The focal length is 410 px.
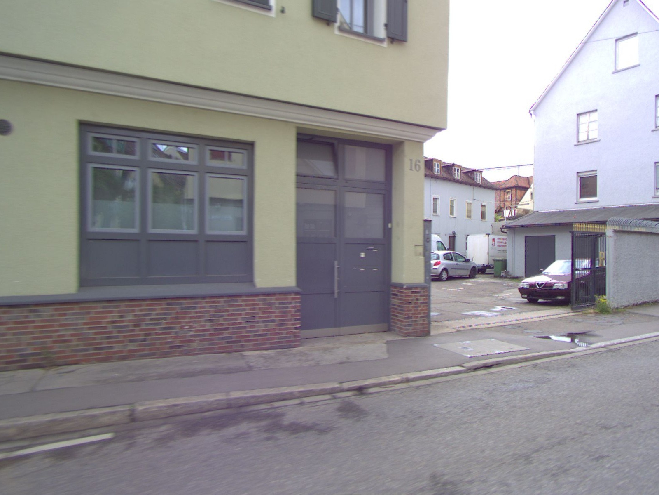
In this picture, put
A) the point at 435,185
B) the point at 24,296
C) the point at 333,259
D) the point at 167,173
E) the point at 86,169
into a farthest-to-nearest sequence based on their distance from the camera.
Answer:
1. the point at 435,185
2. the point at 333,259
3. the point at 167,173
4. the point at 86,169
5. the point at 24,296

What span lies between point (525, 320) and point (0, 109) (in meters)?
9.57

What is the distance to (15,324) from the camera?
4.95 m

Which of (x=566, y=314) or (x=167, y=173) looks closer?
(x=167, y=173)

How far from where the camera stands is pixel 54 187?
5.16 metres

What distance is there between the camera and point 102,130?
5.45m

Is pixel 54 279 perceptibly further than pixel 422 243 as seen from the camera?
No

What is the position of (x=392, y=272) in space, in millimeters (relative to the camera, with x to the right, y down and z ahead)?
(1157, 432, 7333)

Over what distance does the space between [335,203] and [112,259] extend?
3.40 meters

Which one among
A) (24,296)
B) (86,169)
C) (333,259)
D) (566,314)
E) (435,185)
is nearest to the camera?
(24,296)

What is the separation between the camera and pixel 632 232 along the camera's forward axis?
1138 cm

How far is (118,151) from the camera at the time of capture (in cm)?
587

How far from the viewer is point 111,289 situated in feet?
17.7

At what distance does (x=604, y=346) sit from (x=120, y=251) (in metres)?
7.77

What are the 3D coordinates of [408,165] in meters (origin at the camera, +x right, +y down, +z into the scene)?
(1.41, -1.41, 7.15)

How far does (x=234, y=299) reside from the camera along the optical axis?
19.1ft

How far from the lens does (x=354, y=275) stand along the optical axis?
7.09m

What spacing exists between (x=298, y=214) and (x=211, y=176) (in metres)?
1.45

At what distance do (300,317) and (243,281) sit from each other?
43.8 inches

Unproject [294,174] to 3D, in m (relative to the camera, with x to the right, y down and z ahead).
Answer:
(-0.54, -1.10, 6.36)

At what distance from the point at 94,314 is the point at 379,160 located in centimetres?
510

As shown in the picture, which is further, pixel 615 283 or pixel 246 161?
pixel 615 283

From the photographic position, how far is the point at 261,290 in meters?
6.02
